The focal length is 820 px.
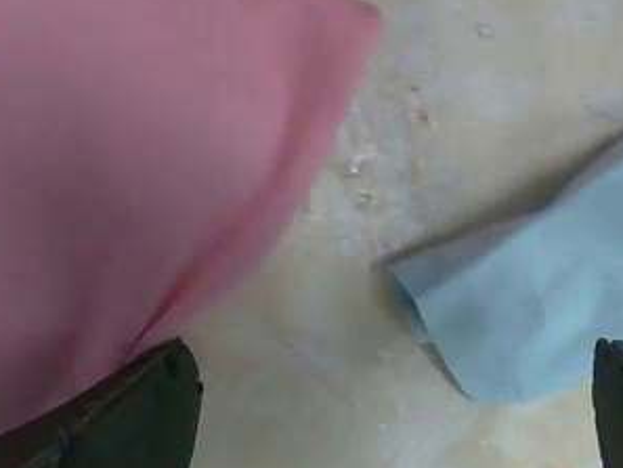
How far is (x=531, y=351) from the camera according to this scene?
171mm

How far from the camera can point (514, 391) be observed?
0.177m

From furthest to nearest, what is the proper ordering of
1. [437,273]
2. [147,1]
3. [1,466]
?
[437,273] > [147,1] > [1,466]

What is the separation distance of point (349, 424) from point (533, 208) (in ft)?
0.203

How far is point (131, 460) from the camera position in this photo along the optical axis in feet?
0.382

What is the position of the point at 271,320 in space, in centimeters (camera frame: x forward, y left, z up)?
(16.0, 0.7, -1.7)

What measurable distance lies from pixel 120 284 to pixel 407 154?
62 millimetres

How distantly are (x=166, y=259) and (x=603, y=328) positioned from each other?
0.091 m

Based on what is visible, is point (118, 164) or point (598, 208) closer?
point (118, 164)

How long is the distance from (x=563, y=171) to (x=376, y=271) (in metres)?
0.050

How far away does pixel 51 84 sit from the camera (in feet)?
0.440

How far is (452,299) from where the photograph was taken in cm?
16.1

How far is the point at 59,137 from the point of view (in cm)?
13.6

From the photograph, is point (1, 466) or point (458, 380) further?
point (458, 380)

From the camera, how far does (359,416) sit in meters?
0.170

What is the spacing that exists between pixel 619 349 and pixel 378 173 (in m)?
0.058

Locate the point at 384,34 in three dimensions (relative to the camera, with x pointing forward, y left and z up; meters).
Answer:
(0.161, -0.015, 0.039)

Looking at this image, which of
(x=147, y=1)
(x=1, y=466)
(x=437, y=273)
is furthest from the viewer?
(x=437, y=273)

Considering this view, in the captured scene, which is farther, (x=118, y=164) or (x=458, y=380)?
(x=458, y=380)

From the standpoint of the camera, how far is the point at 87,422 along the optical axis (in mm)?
106

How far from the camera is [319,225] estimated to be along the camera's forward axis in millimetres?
161

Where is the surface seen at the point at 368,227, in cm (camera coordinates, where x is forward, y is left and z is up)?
(16.5, -1.2, 0.1)
